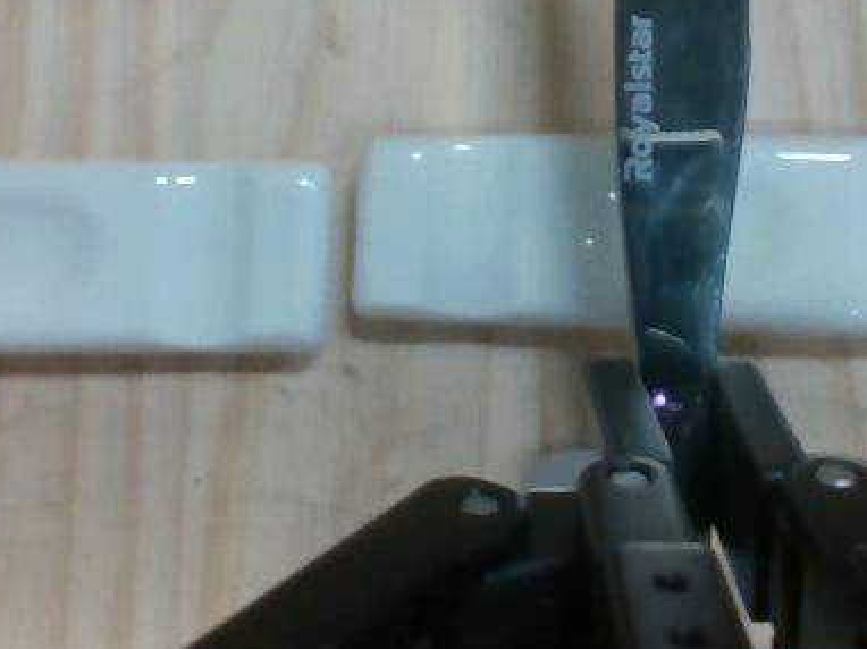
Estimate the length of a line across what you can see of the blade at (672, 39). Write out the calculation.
Real size ~ 1.7 cm
Edges: (616, 39), (747, 39)
Apparent size = 747 - 616 = 131 px
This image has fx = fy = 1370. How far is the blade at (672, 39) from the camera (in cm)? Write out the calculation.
Distance from the camera = focal length * real size / apparent size = 1370 * 1.7 / 131 = 17.8 cm
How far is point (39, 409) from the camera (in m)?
0.246
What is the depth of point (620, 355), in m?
0.238
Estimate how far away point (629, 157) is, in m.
0.182
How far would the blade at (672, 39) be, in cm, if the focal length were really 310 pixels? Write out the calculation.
Distance from the camera = focal length * real size / apparent size = 310 * 1.7 / 131 = 4.0 cm
